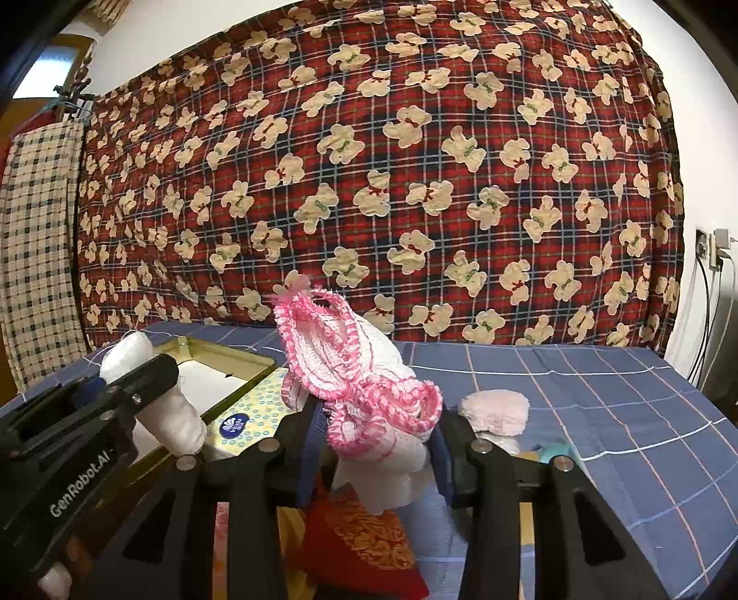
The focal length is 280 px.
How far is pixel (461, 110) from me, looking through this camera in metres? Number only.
0.346
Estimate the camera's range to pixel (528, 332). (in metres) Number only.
0.460
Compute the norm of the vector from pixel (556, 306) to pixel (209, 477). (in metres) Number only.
0.535
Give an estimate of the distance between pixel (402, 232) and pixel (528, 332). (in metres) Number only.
0.288
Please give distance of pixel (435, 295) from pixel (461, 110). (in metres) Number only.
0.319
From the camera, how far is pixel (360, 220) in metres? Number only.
0.433
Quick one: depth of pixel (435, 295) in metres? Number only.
0.470
